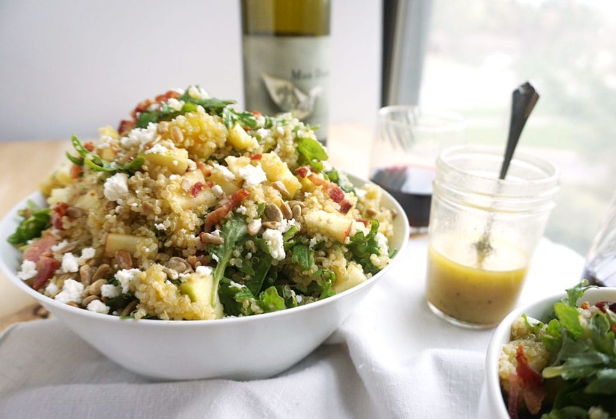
1. Which is physically bigger? the diced apple chunk at (126, 244) or the mason jar at (485, 231)
Tell me briefly.
Larger one: the mason jar.
2. What is the longest measurement of the crumbled feta cheese at (139, 136)? Tell me briefly.
Best guess, 2.0 cm.
3. How wide does the glass of red wine at (412, 155) measure? Tell me briefly.
Close to 7.0 cm.
4. I need to know which of the chopped bacon piece at (530, 382) and the crumbled feta cheese at (139, 136) is farther from the camera. Tell me briefly.
It would be the crumbled feta cheese.
